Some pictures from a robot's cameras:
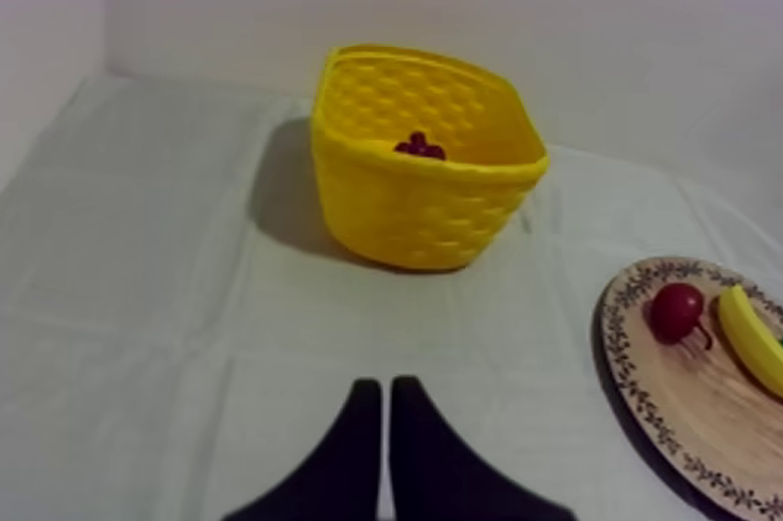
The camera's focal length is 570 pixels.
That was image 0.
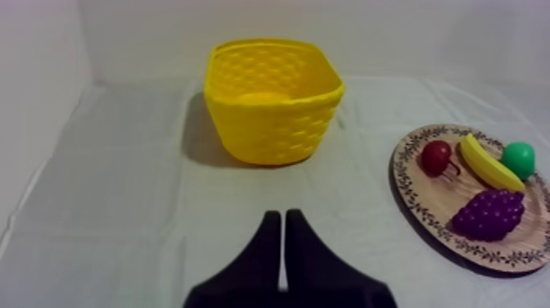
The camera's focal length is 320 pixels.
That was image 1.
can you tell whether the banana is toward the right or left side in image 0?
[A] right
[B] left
A
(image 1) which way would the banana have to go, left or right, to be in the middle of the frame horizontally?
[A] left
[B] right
A
